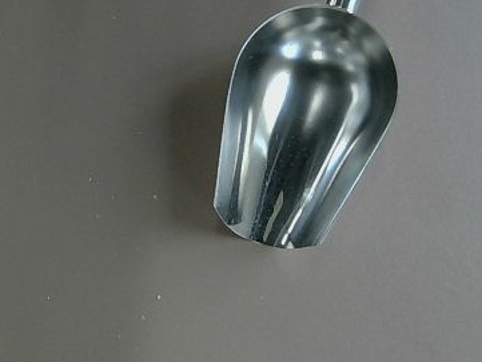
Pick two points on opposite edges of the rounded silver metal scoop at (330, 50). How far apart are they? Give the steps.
Actual size ≈ 8.2 cm
Edge pixels: (251, 35), (393, 62)
Size in the image = √((393 - 251)² + (62 - 35)²) = 145 px
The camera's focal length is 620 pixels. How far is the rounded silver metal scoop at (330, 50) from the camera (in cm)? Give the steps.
Distance from the camera = focal length · actual size / size in the image = 620 · 8.2 / 145 = 35.1 cm
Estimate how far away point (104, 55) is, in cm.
39.9
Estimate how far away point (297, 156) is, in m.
0.372
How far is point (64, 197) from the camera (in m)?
0.394
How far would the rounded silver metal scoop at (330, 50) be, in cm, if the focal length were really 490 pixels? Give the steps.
Distance from the camera = focal length · actual size / size in the image = 490 · 8.2 / 145 = 27.7 cm
